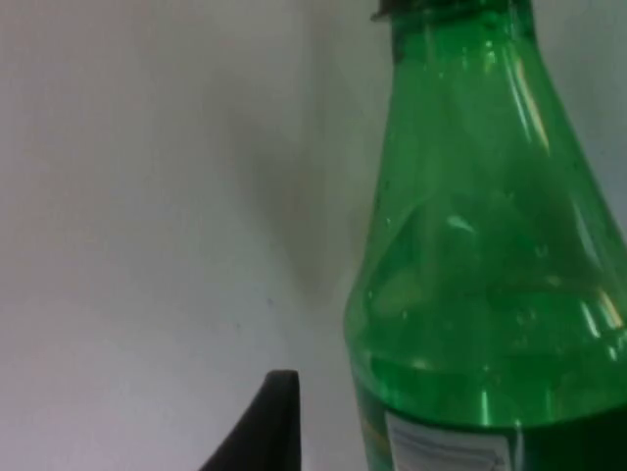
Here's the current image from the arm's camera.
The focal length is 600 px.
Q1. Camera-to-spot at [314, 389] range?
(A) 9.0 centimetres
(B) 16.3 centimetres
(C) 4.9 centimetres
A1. B

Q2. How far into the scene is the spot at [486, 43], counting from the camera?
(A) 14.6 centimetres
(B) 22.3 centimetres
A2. A

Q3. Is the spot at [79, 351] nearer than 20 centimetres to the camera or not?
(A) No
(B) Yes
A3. B

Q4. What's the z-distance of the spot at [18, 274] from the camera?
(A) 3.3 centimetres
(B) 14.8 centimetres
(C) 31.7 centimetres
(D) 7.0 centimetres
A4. B

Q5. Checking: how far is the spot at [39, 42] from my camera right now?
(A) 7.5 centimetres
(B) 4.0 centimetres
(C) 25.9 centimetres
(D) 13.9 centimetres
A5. D

